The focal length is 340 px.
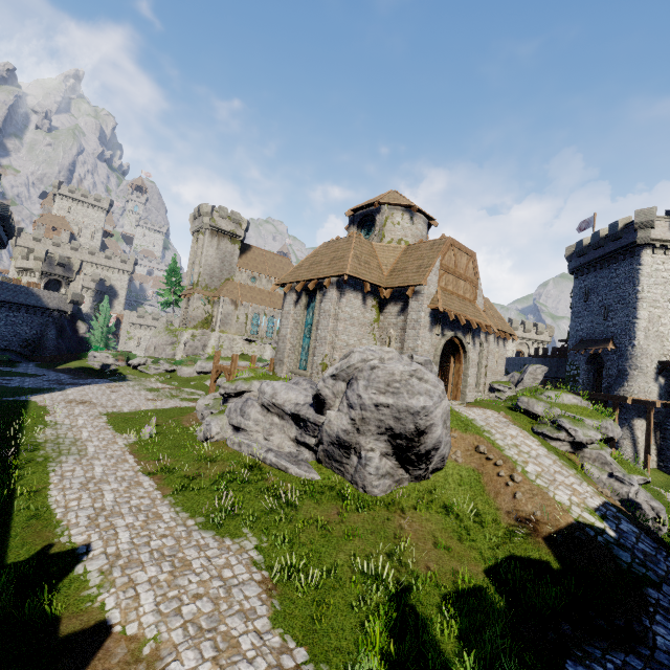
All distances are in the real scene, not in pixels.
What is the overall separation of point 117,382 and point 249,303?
2440cm

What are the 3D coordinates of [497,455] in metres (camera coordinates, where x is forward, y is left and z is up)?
(13.27, -6.45, -4.79)

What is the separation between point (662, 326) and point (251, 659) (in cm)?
3920

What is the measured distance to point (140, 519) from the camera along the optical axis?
10.3 m

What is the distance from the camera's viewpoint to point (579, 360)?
37094 millimetres

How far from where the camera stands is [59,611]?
6.86m

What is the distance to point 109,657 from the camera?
606cm

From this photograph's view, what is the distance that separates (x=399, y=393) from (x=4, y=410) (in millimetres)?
24346

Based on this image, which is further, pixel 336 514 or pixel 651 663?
pixel 336 514

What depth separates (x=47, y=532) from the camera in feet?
30.6

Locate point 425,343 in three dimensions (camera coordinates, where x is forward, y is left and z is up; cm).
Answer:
(1725, -466, -46)

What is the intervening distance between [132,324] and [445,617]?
8103cm

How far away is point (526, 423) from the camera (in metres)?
17.5

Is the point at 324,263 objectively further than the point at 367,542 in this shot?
Yes

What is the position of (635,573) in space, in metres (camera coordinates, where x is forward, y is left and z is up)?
(8.83, -7.93, -6.28)

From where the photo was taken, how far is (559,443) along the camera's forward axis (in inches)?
618

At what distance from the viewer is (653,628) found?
295 inches

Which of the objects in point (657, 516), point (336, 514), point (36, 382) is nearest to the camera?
point (336, 514)

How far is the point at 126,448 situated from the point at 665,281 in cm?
4333

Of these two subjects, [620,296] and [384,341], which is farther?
[620,296]

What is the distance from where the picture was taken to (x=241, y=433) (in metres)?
16.8

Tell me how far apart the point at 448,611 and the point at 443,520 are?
3658mm

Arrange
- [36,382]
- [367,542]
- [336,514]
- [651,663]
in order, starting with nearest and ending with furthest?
1. [651,663]
2. [367,542]
3. [336,514]
4. [36,382]
